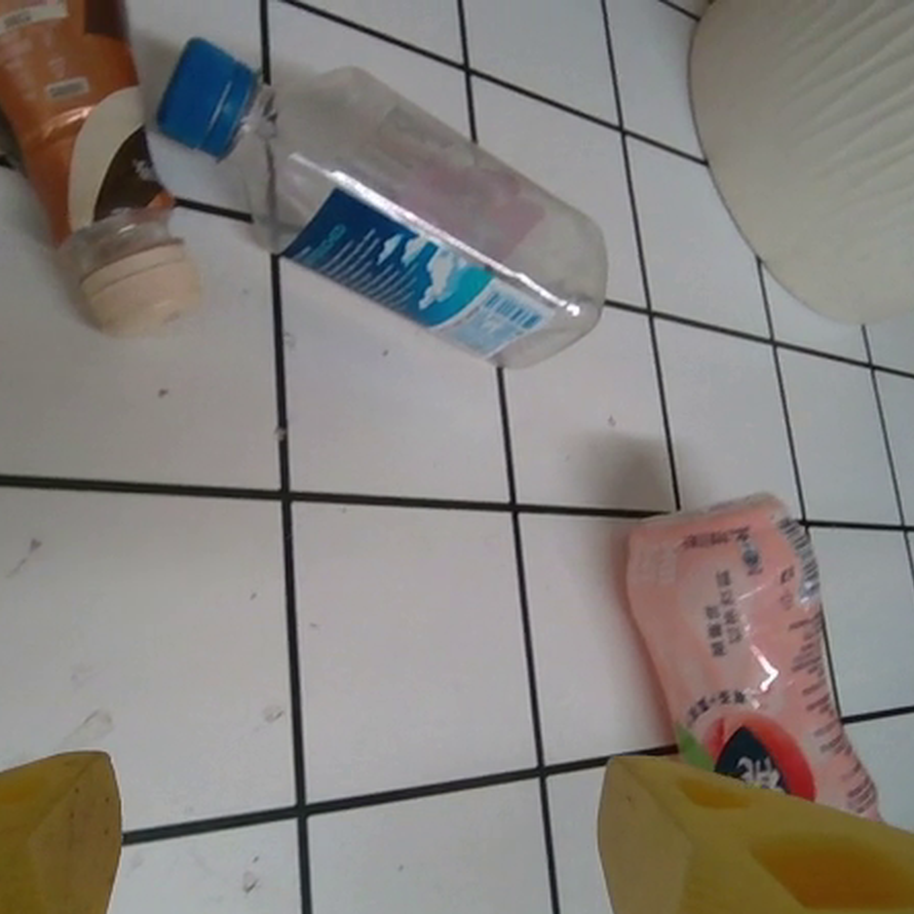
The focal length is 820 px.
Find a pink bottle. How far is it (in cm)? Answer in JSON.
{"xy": [742, 658], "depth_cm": 29.6}
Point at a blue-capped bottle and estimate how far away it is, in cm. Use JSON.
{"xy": [403, 226], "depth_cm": 25.6}
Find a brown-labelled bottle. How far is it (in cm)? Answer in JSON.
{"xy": [72, 124], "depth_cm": 21.7}
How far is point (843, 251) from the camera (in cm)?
42.4
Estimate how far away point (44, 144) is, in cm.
21.8
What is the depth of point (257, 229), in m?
0.282
